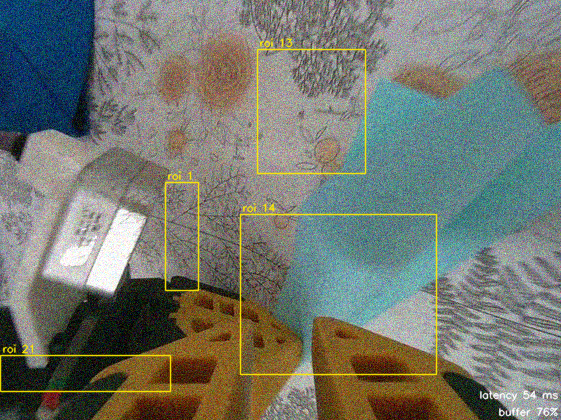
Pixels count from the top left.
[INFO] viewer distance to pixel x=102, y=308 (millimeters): 140
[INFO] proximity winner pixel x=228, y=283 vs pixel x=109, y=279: pixel x=109, y=279
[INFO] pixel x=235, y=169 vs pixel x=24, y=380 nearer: pixel x=24, y=380
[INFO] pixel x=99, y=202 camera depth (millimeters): 106
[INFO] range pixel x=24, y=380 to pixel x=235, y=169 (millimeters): 126
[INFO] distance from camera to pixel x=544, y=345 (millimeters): 118
